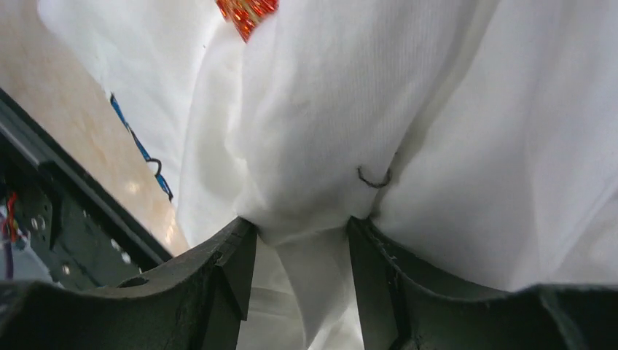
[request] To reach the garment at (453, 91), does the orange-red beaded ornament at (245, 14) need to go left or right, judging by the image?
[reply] Right.
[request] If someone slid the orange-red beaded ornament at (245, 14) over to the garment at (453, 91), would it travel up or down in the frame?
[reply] Down.
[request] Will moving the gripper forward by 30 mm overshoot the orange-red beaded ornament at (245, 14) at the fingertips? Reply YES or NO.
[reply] NO.
